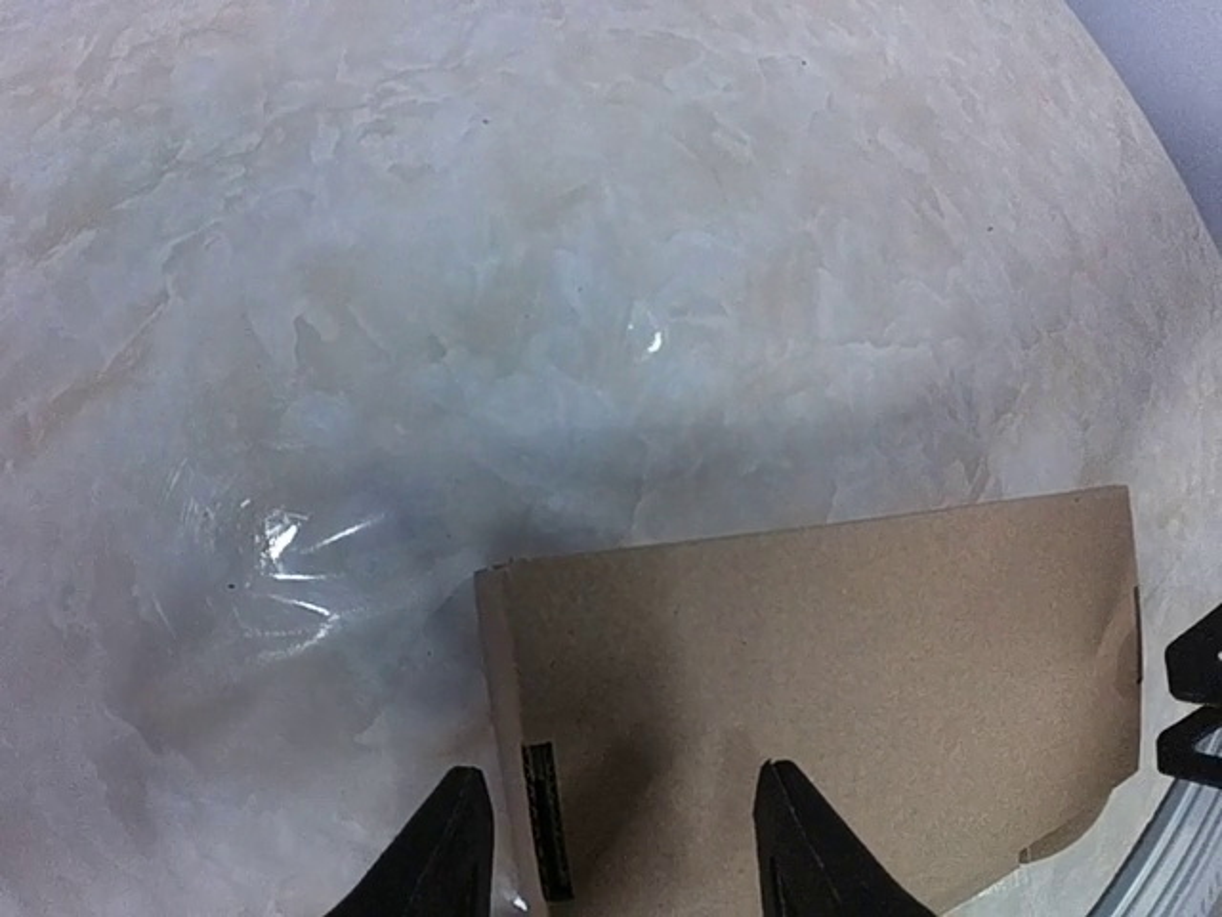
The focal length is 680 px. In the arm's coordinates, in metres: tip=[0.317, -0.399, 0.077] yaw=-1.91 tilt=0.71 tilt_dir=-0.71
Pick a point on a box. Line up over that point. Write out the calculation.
Box: pixel (940, 660)
Where the gripper would land: (599, 775)
Offset right in the picture ≈ 0.077 m
Offset up in the picture ≈ 0.013 m
Picture right, in the arm's axes = (cos(yaw), sin(yaw)) = (cos(-1.91), sin(-1.91)) = (-0.333, -0.943)
Picture up, in the arm's axes = (-sin(yaw), cos(yaw)) = (0.943, -0.333)
Move = offset right × picture right + offset up × picture up = 0.077 × (-0.333, -0.943) + 0.013 × (0.943, -0.333) = (-0.013, -0.077) m
Goal = tip + move = (0.317, -0.399) + (-0.013, -0.077) = (0.304, -0.476) m
Distance to move = √((-0.013)² + (-0.077)²) = 0.078 m
Lined up before the move (within 0.02 m)? 0.078 ≥ 0.02, so no
